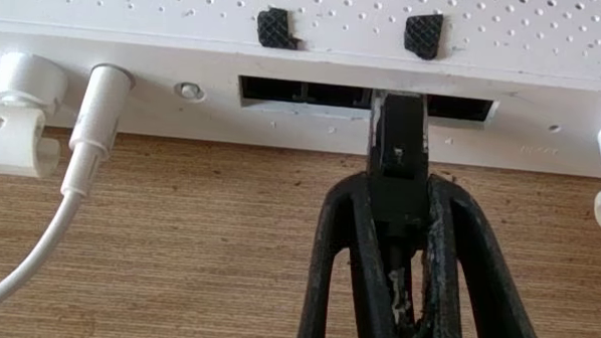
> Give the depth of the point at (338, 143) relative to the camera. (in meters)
0.166 meters.
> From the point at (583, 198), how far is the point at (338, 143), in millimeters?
67 millimeters.
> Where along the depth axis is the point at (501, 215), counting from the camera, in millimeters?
164 millimeters.
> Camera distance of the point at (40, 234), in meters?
0.158 meters.
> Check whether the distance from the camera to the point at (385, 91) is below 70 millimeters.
No.
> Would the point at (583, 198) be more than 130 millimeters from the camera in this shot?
Yes.
